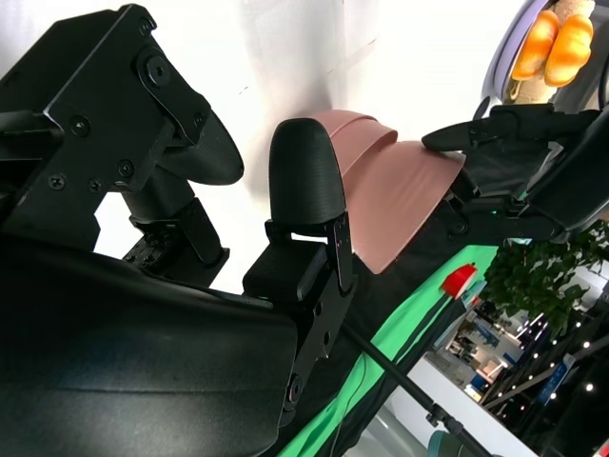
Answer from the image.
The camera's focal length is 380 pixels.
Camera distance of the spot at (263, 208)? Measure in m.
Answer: Maybe 0.39 meters.
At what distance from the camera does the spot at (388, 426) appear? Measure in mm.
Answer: I'd say 1564 millimeters.
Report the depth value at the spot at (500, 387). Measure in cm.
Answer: Roughly 526 centimeters.
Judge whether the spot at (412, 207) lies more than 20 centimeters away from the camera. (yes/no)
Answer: Yes
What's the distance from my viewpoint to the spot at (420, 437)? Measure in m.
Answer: The depth is 1.72 meters.
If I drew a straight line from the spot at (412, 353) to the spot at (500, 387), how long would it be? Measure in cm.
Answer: Close to 500 centimeters.
